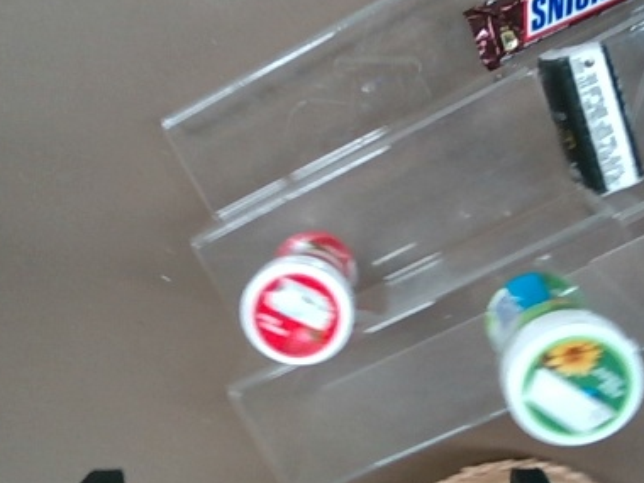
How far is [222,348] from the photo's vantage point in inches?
20.59

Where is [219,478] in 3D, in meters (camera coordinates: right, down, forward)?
(-0.085, 0.199, 0.550)

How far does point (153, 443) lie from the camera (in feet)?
1.80

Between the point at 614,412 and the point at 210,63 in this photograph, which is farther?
the point at 210,63

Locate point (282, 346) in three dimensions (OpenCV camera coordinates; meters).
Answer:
(-0.020, 0.054, 0.333)

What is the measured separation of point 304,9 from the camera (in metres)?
0.46

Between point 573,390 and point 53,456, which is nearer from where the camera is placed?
point 573,390

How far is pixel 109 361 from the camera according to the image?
1.759ft

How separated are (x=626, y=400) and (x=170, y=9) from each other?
0.39 meters

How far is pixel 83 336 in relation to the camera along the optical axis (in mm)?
533

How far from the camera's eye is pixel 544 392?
261 millimetres

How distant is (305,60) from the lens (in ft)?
1.53

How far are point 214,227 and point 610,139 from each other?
293 millimetres

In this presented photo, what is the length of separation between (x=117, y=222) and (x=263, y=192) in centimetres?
11.6

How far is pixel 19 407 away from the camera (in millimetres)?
555

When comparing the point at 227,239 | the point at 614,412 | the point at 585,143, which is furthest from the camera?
the point at 227,239

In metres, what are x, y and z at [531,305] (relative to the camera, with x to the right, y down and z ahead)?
(0.097, 0.030, 0.296)

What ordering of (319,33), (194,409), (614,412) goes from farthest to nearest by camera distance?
(194,409) → (319,33) → (614,412)

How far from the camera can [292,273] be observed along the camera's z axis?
12.82 inches

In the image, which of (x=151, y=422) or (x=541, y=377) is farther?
(x=151, y=422)

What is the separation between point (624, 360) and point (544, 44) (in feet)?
0.81

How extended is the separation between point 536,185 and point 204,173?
0.24 m

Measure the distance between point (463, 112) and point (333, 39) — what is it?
106 mm
